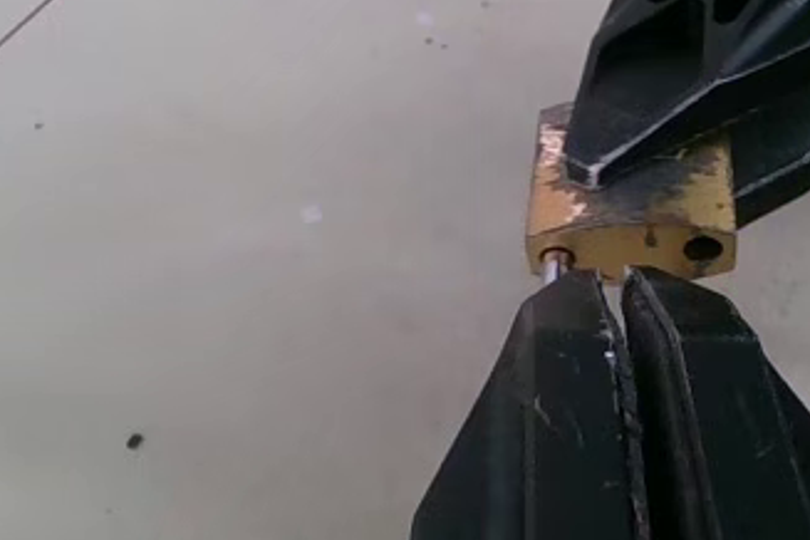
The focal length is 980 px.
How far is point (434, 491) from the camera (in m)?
0.07
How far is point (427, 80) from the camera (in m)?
0.27
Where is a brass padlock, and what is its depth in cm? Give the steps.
Pixel: (622, 211)
Edge pixels: (532, 189), (733, 197)
Apparent size = √((733 - 532)² + (197 - 189)²) = 201 px
True size ≈ 2.4 cm
Depth = focal length × true size / apparent size = 980 × 2.4 / 201 = 11.7 cm
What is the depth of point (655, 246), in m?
0.11
